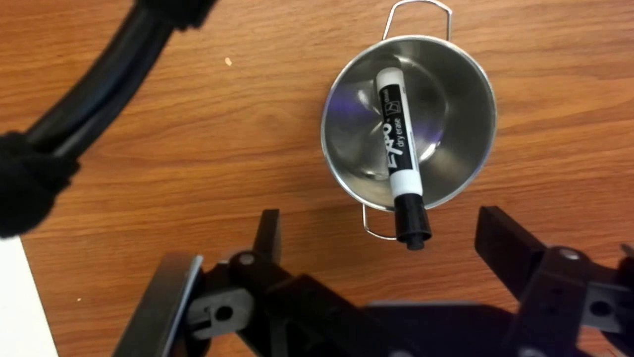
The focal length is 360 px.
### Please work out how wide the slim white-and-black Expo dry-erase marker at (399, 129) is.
1.9cm

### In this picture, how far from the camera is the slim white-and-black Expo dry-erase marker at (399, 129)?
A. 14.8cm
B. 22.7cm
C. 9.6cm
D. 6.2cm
B

